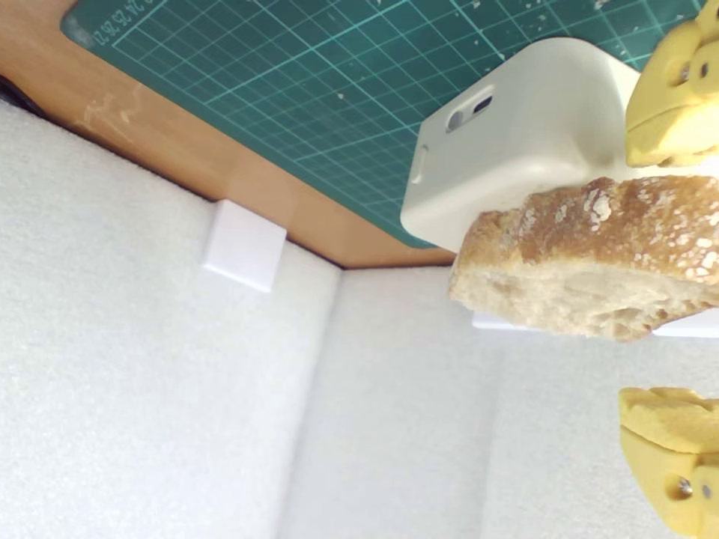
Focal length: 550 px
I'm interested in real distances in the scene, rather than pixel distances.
The distance separating the spot at x=30, y=276 and the spot at x=186, y=456 is roughly 20.8 centimetres.
Seen from the camera, the spot at x=598, y=25 lies at a depth of 22.6 centimetres.
The scene depth at the spot at x=30, y=276 is 41.6 centimetres.
